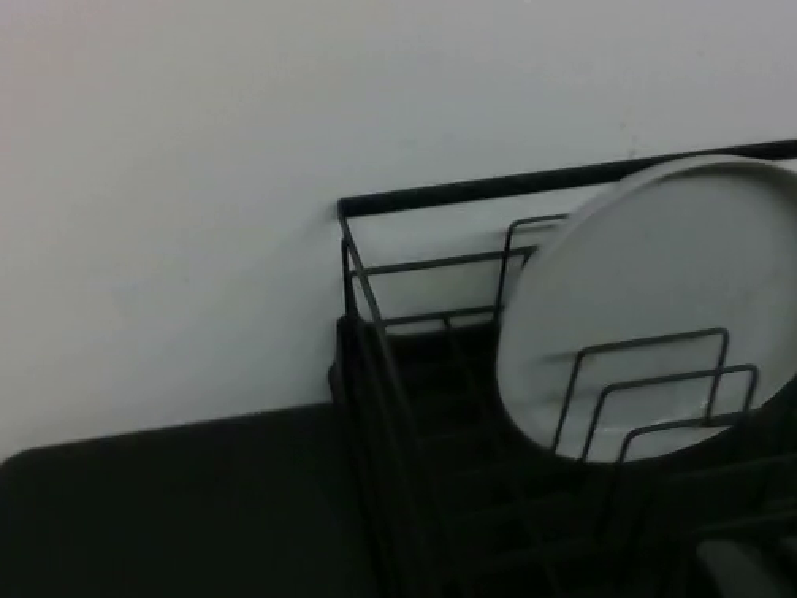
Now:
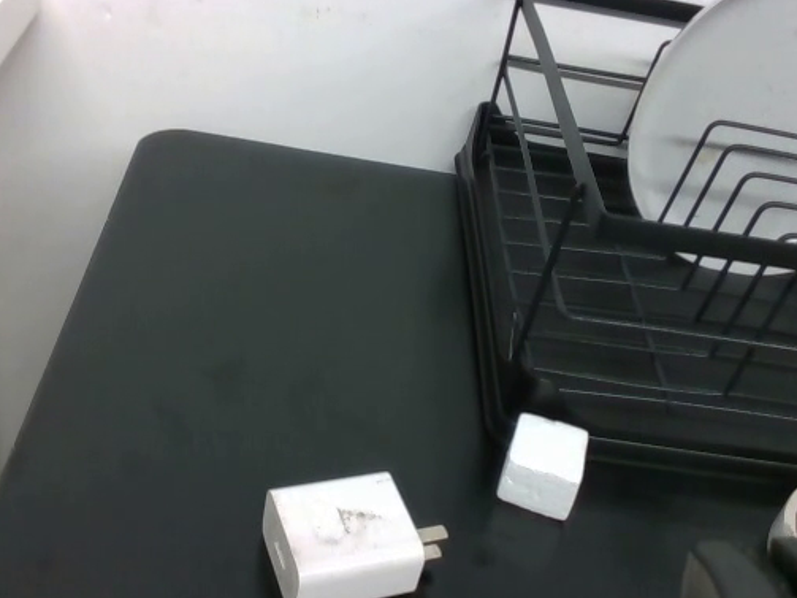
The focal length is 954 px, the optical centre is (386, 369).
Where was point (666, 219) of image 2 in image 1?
[563, 425]
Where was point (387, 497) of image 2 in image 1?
out of view
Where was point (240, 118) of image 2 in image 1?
[88, 403]
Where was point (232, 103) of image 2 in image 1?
[74, 393]
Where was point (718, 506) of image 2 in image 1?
out of view
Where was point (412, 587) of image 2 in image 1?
out of view
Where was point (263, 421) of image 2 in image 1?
out of view
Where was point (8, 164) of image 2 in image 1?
out of view
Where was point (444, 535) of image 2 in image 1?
out of view
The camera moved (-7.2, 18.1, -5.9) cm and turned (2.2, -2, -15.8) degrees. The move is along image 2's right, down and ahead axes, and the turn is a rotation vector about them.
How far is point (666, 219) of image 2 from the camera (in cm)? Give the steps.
Match in image 1: (563, 425)
Lens distortion: small
Corrected for the turn = (563, 425) rotated by (-2.2, 2, 15.8) degrees = (571, 513)
Shift in y = 513 − 219 = 294 px
Pixels from centre = 513 − 369 = 144 px
Depth = (focal length × move down − pixels from centre × move ahead) ÷ shift = (954 × 18.1 − 144 × (-5.9)) ÷ 294 = (17267.4 − (-849.6)) ÷ 294 = 18117 ÷ 294 = 61.6 cm
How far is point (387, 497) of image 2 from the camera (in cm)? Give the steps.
Match in image 1: out of view, so can't triangulate
Depth by eye ≈ 40.1 cm
